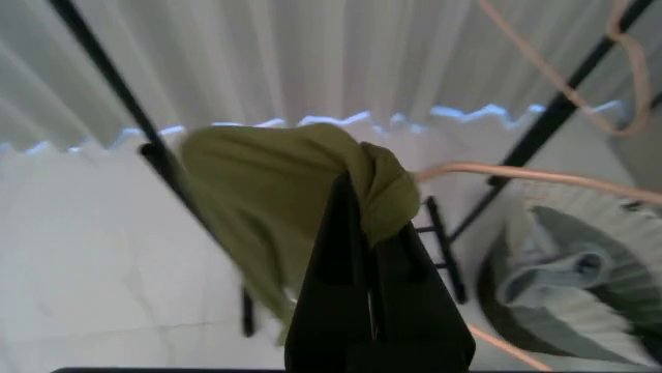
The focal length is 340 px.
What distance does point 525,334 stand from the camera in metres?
0.94

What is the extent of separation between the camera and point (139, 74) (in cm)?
114.9

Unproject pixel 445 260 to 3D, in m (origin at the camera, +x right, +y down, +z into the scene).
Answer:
(0.407, 0.260, 1.176)

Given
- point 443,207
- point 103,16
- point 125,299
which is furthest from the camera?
point 443,207

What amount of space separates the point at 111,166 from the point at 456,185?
1.42 meters

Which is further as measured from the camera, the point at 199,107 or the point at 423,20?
the point at 199,107

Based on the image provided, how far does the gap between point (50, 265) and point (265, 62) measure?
41.11 inches

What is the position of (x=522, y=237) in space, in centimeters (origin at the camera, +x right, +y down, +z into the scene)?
(45.9, 12.2, 79.1)

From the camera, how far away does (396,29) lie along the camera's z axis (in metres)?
1.10

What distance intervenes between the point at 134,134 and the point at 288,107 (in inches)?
27.62

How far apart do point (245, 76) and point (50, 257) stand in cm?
95.6

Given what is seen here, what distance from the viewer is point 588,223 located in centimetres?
93.7

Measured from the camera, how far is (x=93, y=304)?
1.11 m

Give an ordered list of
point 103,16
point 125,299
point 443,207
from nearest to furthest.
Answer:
point 103,16
point 125,299
point 443,207

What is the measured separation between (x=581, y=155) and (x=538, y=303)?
1.01 m

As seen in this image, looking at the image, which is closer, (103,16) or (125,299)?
(103,16)

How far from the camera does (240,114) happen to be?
1413 millimetres

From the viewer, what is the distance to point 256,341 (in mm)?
1061

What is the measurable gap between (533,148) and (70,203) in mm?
1553

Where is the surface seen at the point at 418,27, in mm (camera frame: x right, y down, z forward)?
(292, -522, 1097)

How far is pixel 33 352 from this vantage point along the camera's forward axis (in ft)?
3.38

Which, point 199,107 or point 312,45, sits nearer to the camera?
point 312,45

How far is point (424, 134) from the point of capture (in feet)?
4.89
